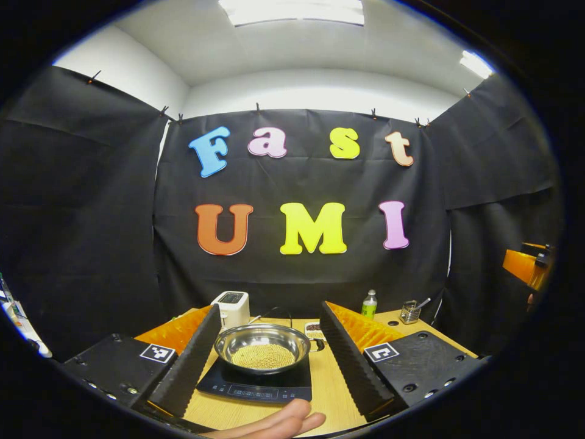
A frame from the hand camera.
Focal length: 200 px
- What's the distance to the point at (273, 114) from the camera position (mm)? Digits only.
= 1112
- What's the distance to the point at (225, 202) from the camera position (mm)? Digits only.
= 990
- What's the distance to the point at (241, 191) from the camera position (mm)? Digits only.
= 1009
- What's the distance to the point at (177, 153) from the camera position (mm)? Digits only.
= 1017
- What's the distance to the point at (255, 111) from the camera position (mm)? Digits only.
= 1109
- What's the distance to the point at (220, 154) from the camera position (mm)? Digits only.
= 1035
